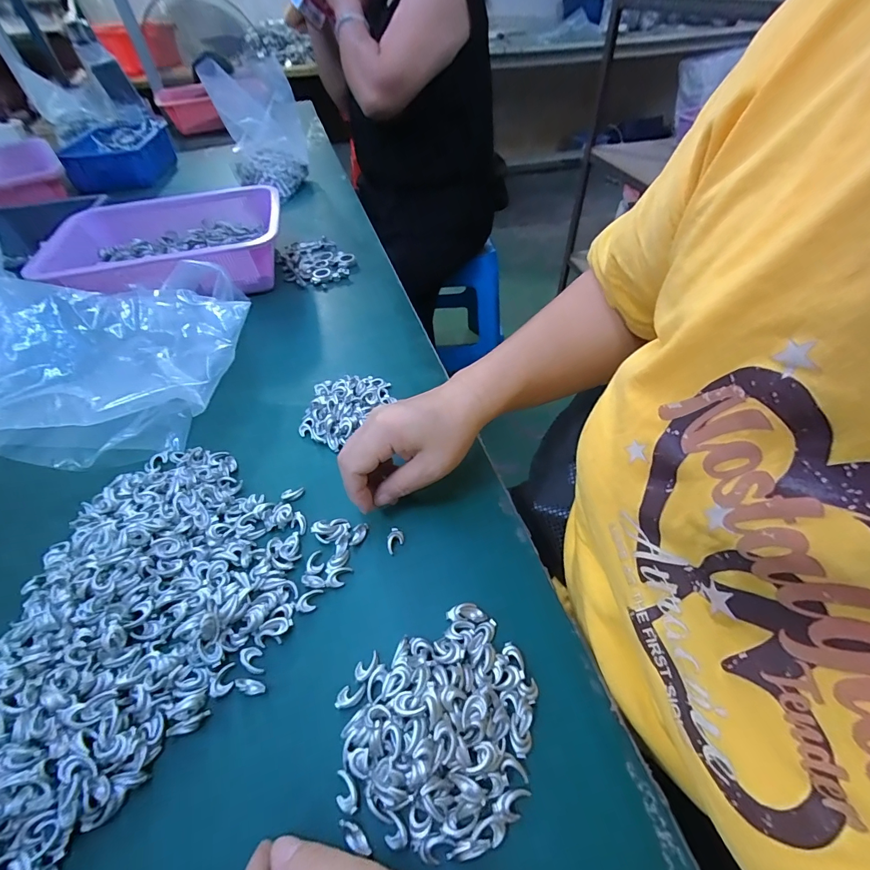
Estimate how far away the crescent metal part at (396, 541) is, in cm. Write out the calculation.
Edge pixels: (399, 529), (389, 554)
Real size ≈ 2.2 cm
Apparent size = √((399 − 389)² + (554 − 529)²) = 27 px
Focal length ≈ 400 px
Distance from the camera = focal length × real size / apparent size = 400 × 2.2 / 27 = 32.6 cm
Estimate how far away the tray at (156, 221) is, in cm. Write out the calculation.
Edge pixels: (25, 264), (274, 264)
Real size ≈ 36.2 cm
Apparent size = 274 − 25 = 249 px
Distance from the camera = focal length × real size / apparent size = 400 × 36.2 / 249 = 58.2 cm
